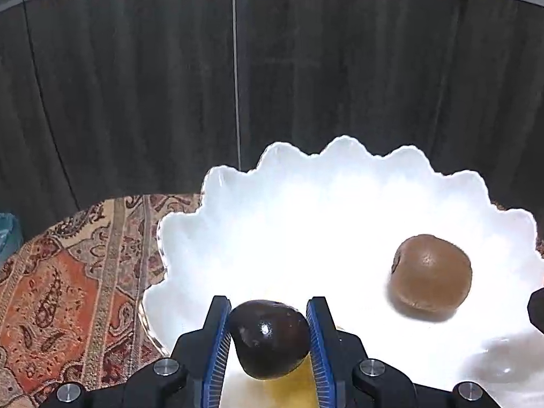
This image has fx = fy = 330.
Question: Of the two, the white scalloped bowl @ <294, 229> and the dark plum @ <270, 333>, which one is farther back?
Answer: I'd go with the white scalloped bowl.

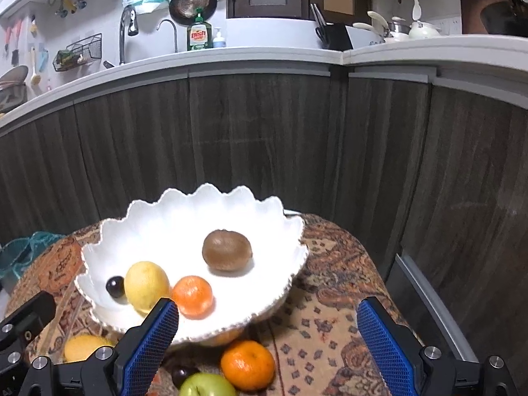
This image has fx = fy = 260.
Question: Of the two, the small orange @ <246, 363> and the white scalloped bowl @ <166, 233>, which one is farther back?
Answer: I'd go with the white scalloped bowl.

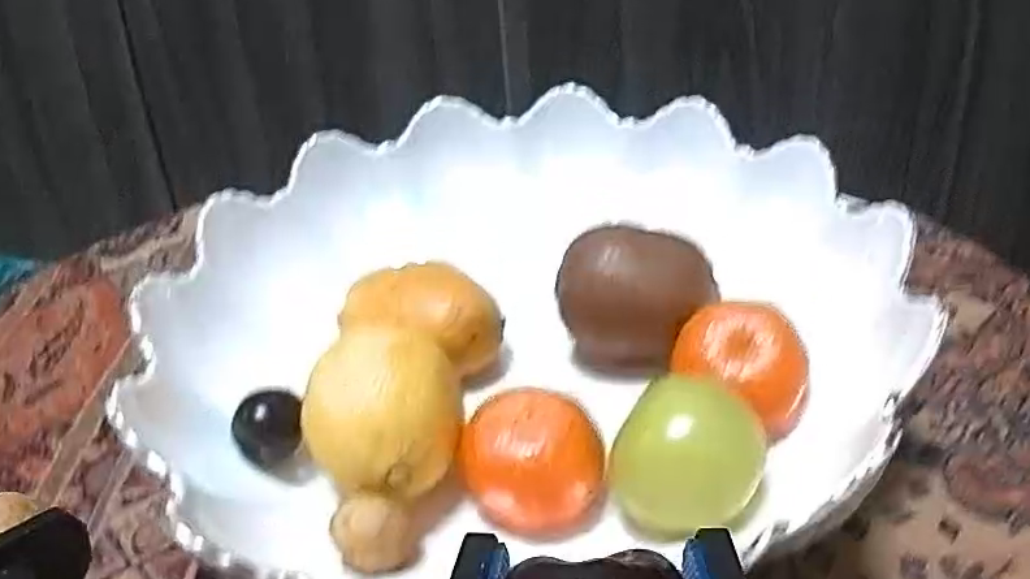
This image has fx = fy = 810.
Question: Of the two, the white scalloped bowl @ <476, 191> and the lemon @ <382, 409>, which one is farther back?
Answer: I'd go with the white scalloped bowl.

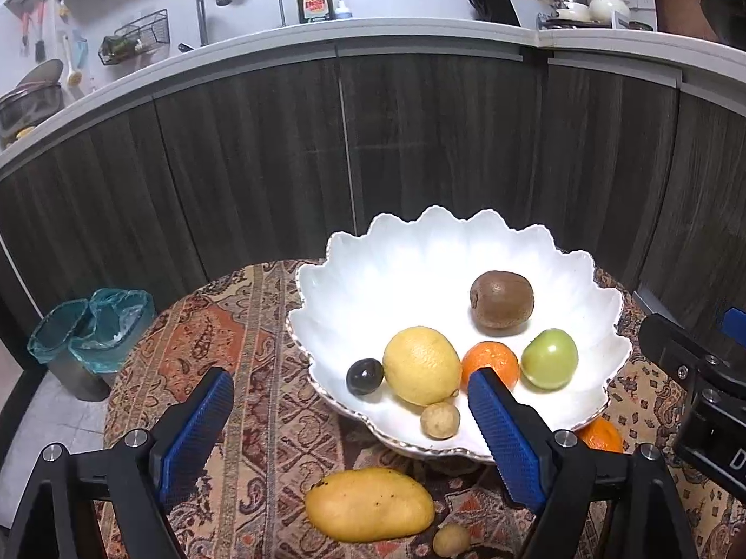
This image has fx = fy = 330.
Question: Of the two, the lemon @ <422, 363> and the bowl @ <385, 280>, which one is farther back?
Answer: I'd go with the bowl.

